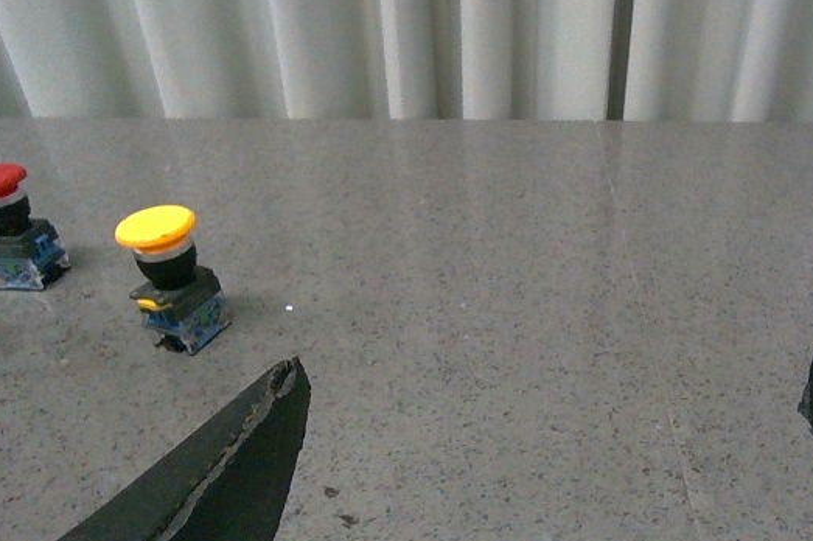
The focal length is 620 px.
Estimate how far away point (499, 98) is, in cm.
69.1
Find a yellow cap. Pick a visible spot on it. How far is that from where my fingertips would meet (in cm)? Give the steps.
Where the fingertips would meet: at (537, 374), depth ≈ 10.0 cm
Yellow cap: at (154, 229), depth ≈ 31.4 cm
Ahead = object depth - fingertip depth = 31.4 - 10.0 = 21.4 cm
Right of the fingertips ≈ -17.8 cm
Down from the fingertips ≈ -2.6 cm
Total distance = √(ahead² + right² + down²) = √(21.4² + (-17.8)² + (-2.6)²) = 28.0 cm
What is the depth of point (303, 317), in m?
0.37
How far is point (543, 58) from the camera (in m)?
0.68
